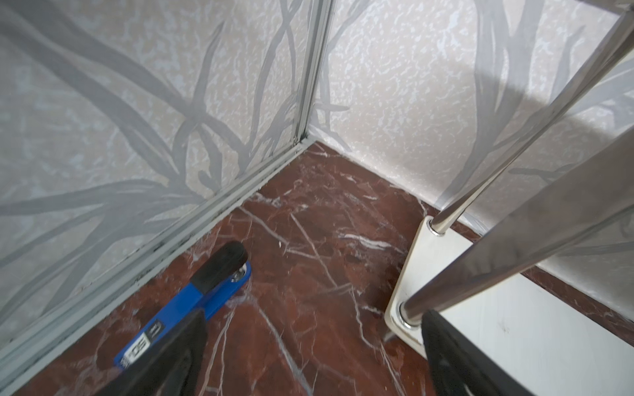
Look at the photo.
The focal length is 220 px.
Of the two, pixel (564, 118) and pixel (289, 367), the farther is pixel (564, 118).
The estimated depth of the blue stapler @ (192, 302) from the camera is 0.230 metres.
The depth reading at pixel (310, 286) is 0.321 metres.
